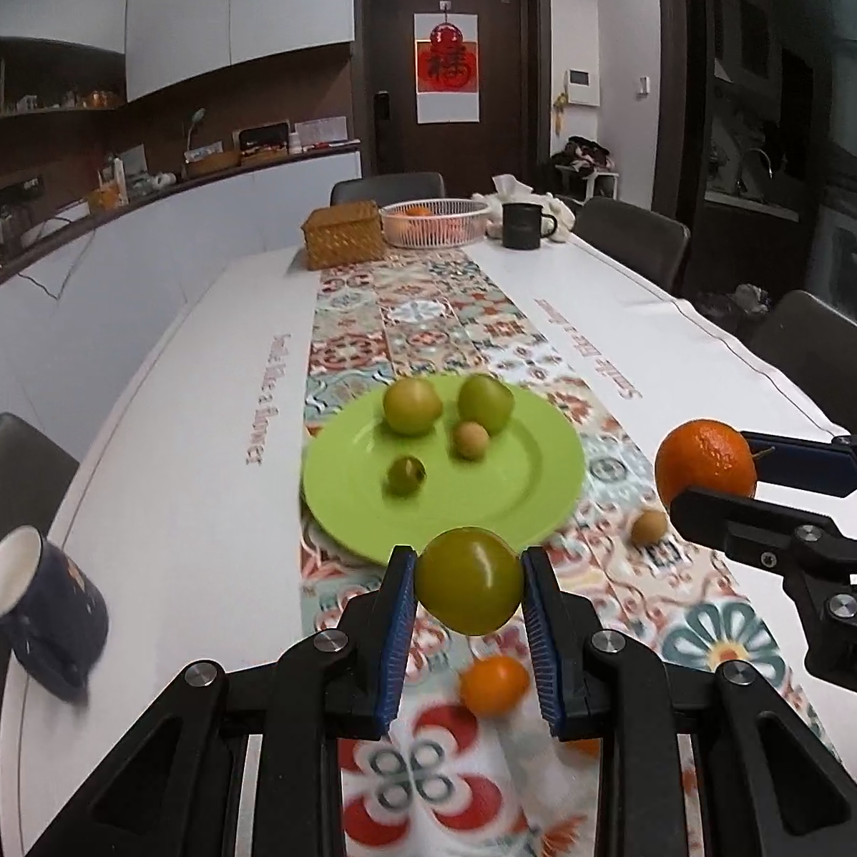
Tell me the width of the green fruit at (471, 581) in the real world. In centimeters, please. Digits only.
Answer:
2.9
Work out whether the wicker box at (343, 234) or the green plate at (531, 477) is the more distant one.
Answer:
wicker box
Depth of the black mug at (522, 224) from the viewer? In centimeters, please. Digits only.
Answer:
82.5
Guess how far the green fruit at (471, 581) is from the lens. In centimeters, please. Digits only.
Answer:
10.5
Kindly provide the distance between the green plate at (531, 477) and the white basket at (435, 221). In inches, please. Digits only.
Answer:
27.6
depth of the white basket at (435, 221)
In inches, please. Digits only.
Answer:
32.4
